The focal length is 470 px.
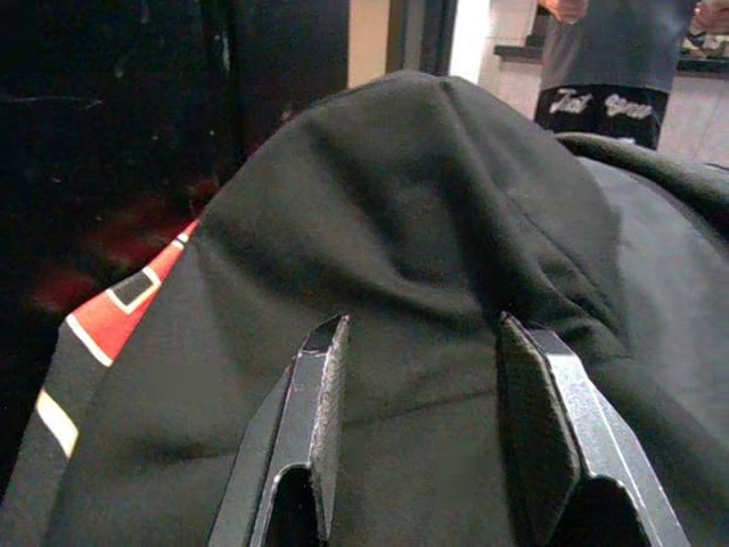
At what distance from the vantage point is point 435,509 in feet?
0.296

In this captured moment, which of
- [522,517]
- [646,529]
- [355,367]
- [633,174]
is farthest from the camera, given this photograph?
[633,174]

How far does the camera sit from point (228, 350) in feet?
0.377

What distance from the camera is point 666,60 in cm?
102.0

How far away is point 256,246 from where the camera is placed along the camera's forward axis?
0.410 feet

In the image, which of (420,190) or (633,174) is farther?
(633,174)

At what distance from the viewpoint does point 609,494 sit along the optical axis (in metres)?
0.066

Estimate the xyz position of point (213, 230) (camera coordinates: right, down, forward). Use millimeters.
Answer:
(-44, -12, 131)

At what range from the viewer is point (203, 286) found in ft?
0.404

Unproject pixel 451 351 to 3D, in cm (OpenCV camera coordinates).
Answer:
(1.9, 1.8, 10.9)

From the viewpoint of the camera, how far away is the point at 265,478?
0.066 metres

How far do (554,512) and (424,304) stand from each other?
0.168 ft

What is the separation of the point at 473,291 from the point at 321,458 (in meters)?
0.056

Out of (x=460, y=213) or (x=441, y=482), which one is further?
(x=460, y=213)

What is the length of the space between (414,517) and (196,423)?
50mm

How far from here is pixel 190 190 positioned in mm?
191

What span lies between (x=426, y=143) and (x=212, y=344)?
73 mm

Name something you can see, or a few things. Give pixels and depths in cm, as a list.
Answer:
- black jacket (434,229): 11.6 cm
